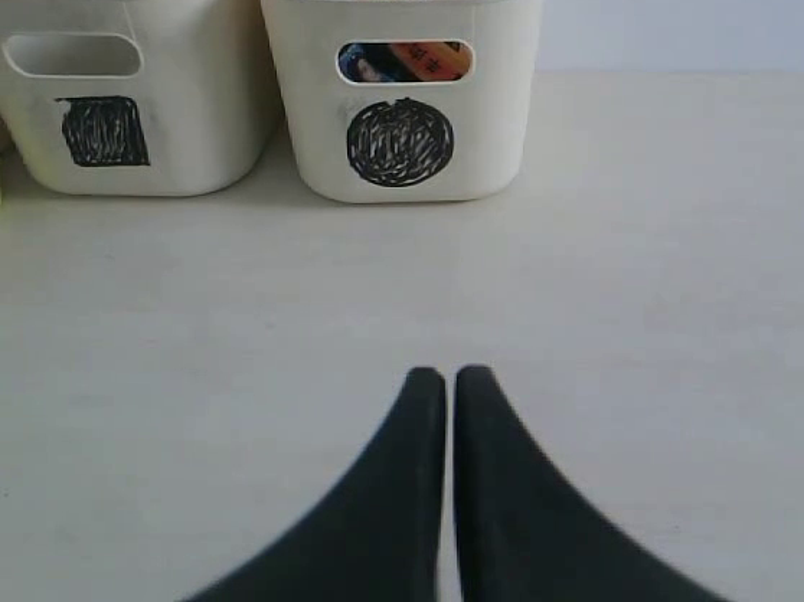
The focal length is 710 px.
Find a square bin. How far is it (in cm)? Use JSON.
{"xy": [186, 128], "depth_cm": 45.7}
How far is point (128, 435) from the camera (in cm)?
33.1
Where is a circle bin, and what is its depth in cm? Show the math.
Location: (476, 113)
Endpoints: (274, 57), (535, 57)
Size in the image = 535 − 274 = 261 px
Real size ≈ 15.9 cm
Depth = focal length × real size / size in the image = 710 × 15.9 / 261 = 43.3 cm
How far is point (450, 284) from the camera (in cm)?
41.9
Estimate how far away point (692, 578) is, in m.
0.276
